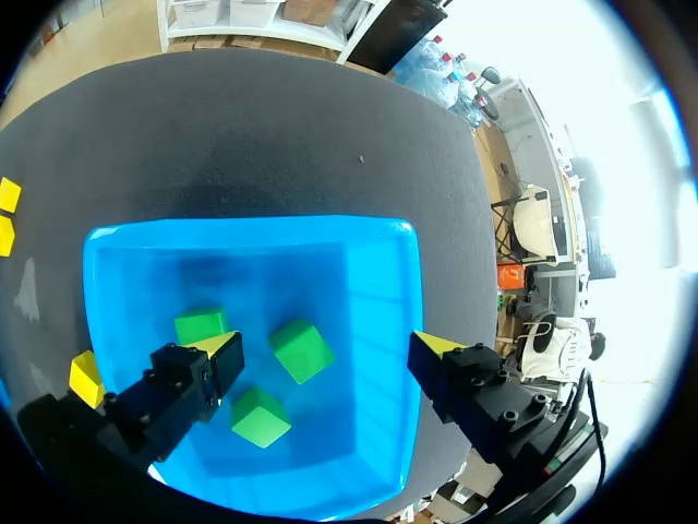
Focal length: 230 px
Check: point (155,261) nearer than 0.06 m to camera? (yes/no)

no

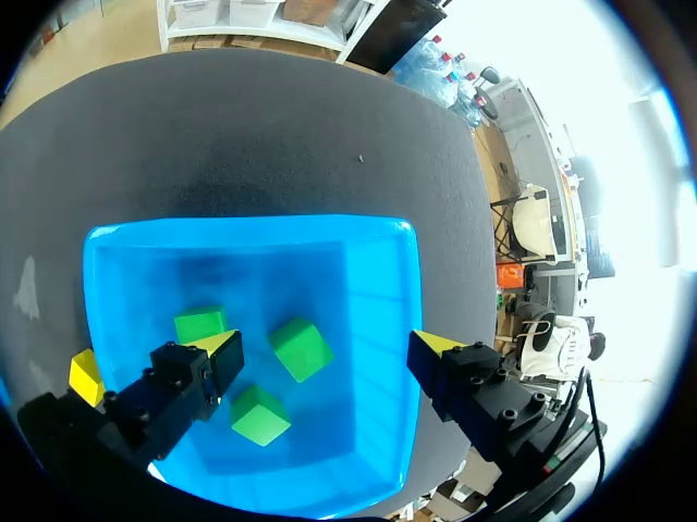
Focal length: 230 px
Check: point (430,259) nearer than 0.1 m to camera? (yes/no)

no

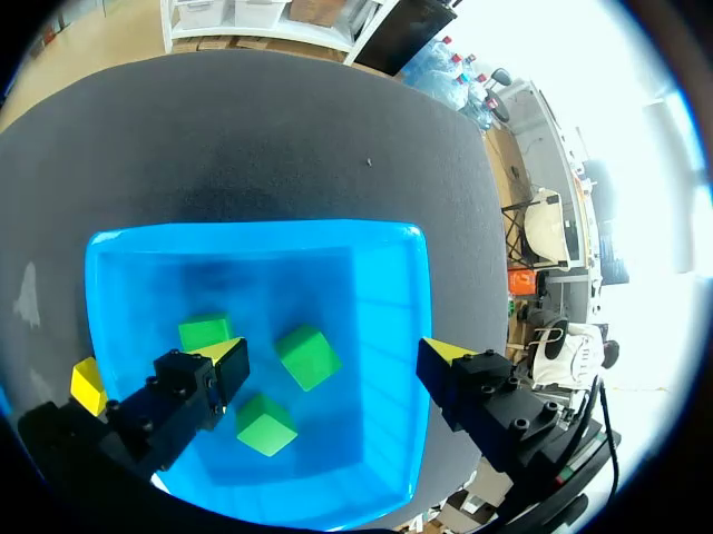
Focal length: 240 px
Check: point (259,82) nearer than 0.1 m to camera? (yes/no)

no

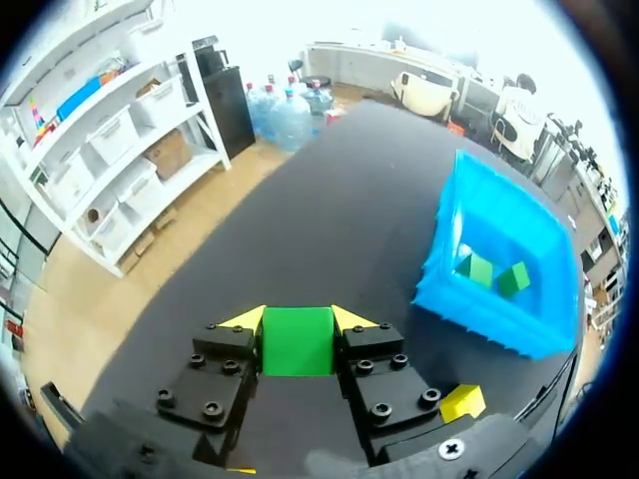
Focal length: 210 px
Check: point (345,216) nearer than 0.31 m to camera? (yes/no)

yes

